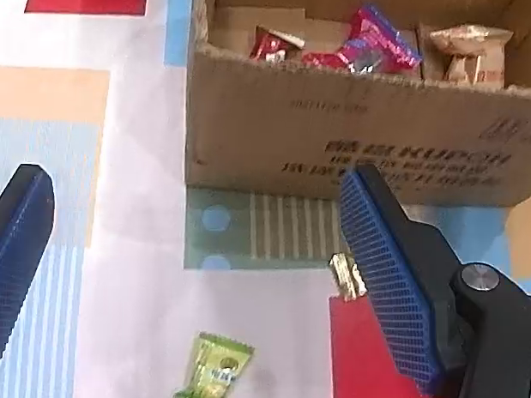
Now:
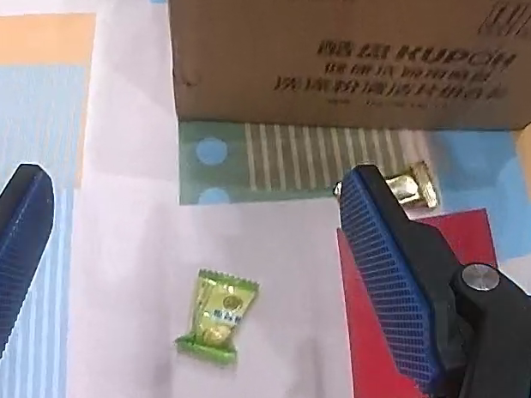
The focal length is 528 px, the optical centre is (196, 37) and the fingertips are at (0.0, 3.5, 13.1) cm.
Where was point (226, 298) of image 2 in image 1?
[223, 359]
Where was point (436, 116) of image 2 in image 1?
[431, 196]
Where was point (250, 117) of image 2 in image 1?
[256, 188]
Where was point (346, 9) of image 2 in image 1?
[357, 118]
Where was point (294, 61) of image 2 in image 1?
[303, 152]
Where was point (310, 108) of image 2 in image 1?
[313, 185]
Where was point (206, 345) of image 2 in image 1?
out of view
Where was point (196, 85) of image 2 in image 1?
[206, 164]
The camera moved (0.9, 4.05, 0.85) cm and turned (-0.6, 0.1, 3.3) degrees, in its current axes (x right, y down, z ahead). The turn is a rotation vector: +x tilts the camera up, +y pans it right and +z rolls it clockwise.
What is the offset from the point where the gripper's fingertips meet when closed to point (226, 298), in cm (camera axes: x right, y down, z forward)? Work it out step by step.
In image 1: (223, 359)
Lens distortion: too large to triangulate
Estimated depth ~ 24.0 cm
Right of the camera ~ 1.5 cm
Down from the camera ~ 13.0 cm
From the fingertips = (right, down, depth) - fingertips = (1.5, 13.0, 24.0) - (0.0, 3.5, 13.1) = (1.5, 9.5, 10.9) cm
Would the fingertips close on that exact spot? no
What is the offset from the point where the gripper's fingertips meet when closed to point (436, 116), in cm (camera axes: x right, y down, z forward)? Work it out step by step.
In image 1: (431, 196)
Lens distortion: too large to triangulate
Estimated depth ~ 28.6 cm
Right of the camera ~ 14.1 cm
Down from the camera ~ 4.6 cm
From the fingertips = (right, down, depth) - fingertips = (14.1, 4.6, 28.6) - (0.0, 3.5, 13.1) = (14.1, 1.1, 15.5) cm
Would the fingertips close on that exact spot? no
